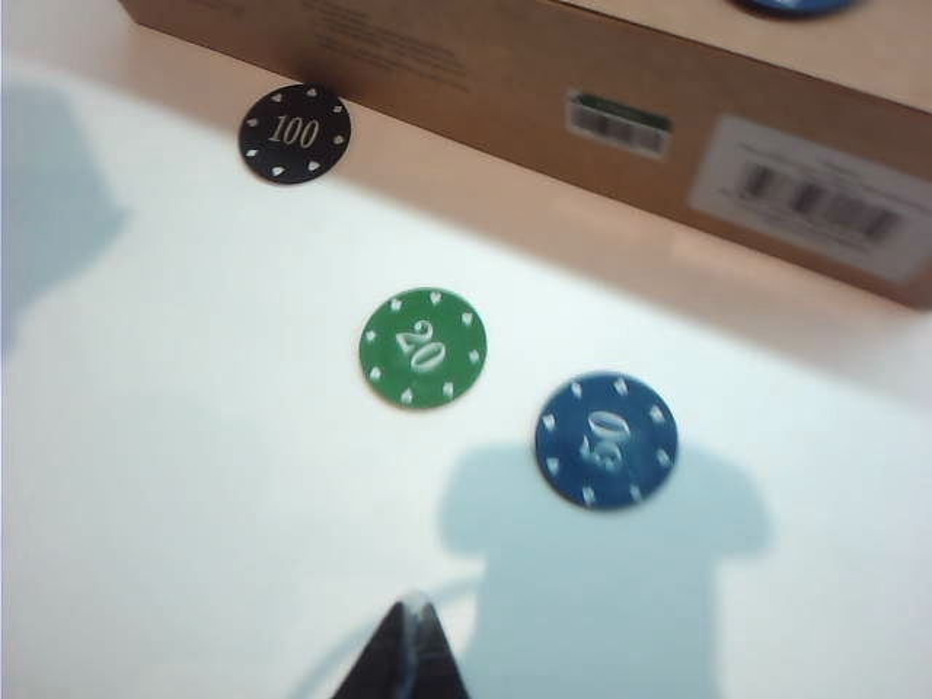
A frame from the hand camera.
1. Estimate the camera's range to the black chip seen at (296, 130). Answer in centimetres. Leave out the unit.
22.5
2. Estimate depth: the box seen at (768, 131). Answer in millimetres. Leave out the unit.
152
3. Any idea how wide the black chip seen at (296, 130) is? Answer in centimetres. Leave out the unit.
3.9
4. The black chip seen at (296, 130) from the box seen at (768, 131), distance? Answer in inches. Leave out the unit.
5.9
